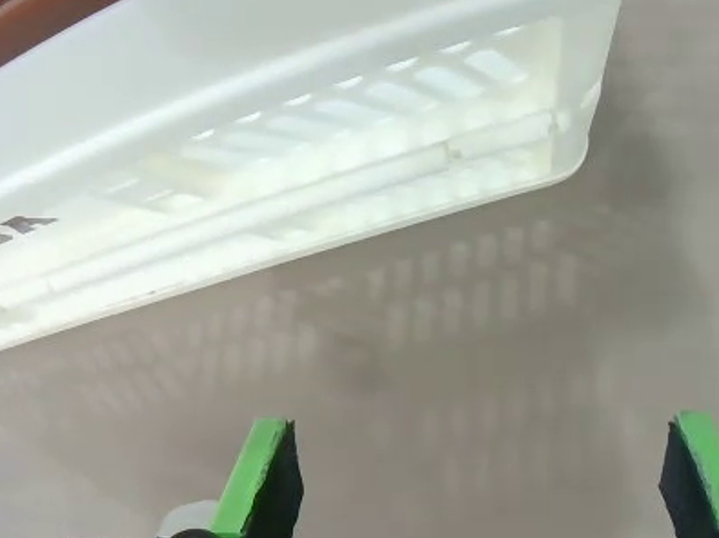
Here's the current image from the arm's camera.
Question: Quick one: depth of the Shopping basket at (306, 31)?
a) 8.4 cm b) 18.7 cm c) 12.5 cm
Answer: a

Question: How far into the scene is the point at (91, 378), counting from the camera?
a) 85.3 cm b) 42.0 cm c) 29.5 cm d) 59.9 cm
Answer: c

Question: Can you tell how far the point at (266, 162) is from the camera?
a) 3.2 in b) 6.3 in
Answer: b

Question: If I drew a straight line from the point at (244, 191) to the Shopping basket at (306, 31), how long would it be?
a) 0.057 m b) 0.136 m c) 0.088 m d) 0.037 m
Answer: c

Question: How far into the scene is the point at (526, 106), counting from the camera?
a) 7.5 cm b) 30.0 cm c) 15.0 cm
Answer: c

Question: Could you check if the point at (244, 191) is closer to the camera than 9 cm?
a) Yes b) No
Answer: b

